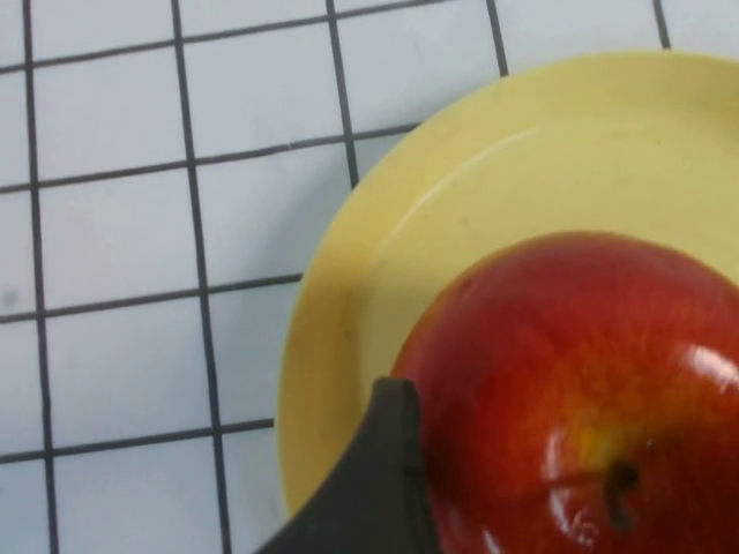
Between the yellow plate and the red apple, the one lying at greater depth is the yellow plate.
